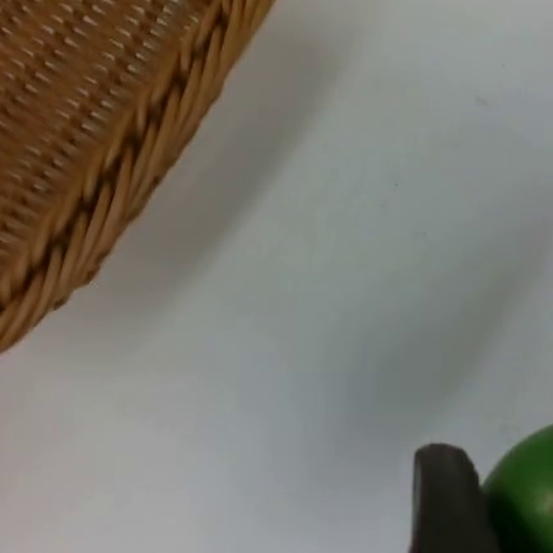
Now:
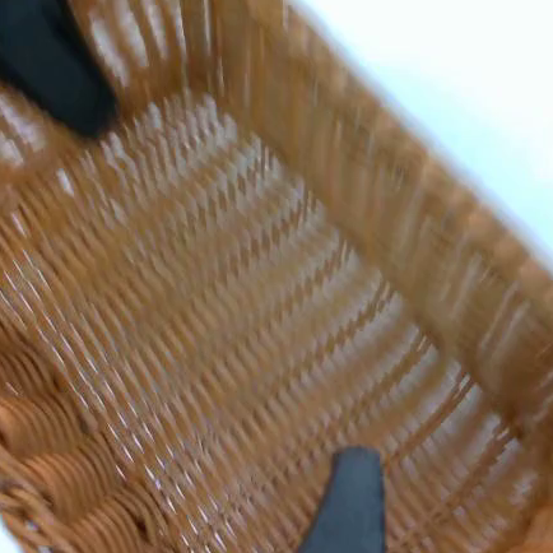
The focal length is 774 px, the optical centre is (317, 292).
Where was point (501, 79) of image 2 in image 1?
out of view
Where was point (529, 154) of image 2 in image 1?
out of view
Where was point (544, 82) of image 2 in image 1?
out of view
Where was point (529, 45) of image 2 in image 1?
out of view
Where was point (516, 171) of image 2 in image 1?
out of view
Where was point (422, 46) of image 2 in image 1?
out of view
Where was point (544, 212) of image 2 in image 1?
out of view
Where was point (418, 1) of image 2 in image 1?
out of view
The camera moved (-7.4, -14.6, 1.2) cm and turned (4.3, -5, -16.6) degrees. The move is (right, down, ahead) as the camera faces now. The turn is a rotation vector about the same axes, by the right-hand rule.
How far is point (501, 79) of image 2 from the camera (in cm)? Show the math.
Match in image 1: out of view, so can't triangulate
Depth ≈ 47.2 cm
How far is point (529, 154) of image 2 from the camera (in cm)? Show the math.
Match in image 1: out of view, so can't triangulate
Depth ≈ 45.6 cm
